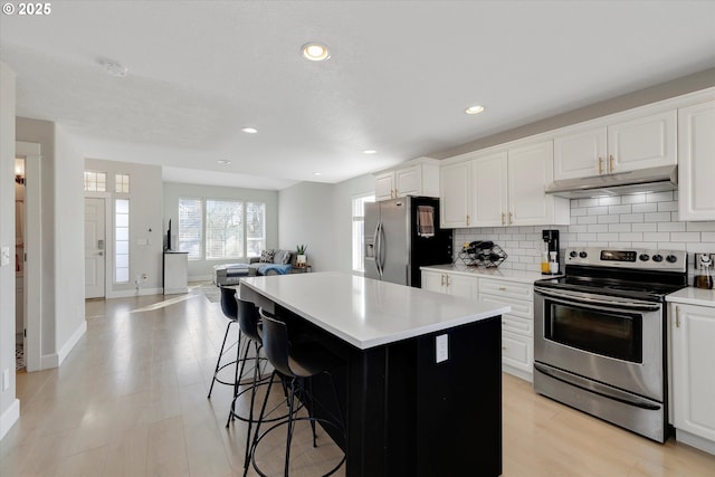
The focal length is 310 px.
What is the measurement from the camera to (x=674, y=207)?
2367 mm

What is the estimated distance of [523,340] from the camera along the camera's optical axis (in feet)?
9.13

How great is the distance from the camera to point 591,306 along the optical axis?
225cm

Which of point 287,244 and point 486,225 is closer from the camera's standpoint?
point 486,225

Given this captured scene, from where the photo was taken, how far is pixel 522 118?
3072mm

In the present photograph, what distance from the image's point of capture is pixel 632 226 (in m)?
2.57

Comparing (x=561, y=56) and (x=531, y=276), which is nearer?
(x=561, y=56)

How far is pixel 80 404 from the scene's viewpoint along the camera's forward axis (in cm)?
239

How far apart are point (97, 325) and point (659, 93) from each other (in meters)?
6.72

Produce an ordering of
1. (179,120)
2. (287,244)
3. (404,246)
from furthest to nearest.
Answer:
(287,244)
(404,246)
(179,120)

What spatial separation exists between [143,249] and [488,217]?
696cm

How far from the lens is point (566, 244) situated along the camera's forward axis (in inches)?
118

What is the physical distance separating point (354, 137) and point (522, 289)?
2316 millimetres

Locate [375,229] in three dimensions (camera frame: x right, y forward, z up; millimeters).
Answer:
(253, 4316, 123)

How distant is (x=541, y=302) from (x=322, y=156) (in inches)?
125

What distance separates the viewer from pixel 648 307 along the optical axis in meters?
2.00

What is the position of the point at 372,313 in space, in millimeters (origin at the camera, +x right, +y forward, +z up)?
(77, 1606, -382)

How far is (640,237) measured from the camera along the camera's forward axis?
2.53 meters

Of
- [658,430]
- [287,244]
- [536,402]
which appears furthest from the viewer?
[287,244]

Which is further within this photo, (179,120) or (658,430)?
(179,120)

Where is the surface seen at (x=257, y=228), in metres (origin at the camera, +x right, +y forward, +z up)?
(-3.17, 9.97, 0.32)

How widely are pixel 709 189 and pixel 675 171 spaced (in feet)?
0.68

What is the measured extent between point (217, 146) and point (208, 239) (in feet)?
19.9
